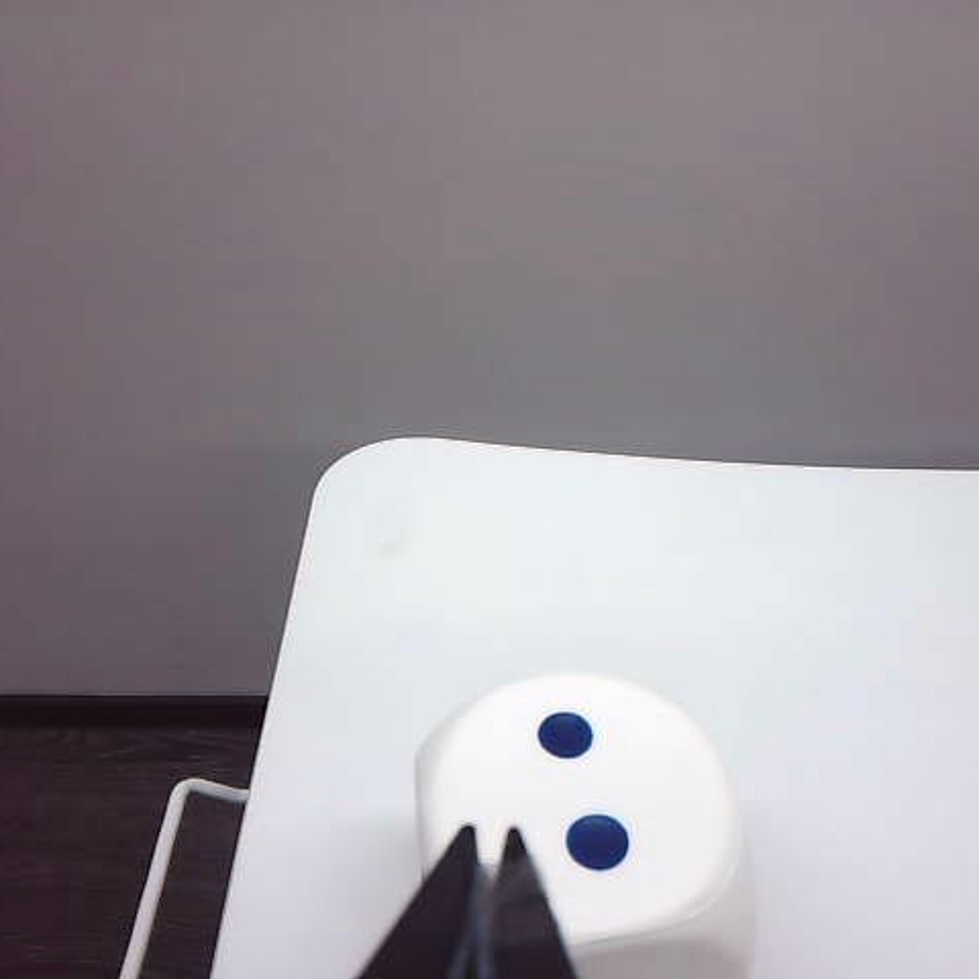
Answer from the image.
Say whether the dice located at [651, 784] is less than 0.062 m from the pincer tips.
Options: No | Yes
No
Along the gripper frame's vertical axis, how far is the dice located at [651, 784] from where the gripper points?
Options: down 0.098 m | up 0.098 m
down 0.098 m
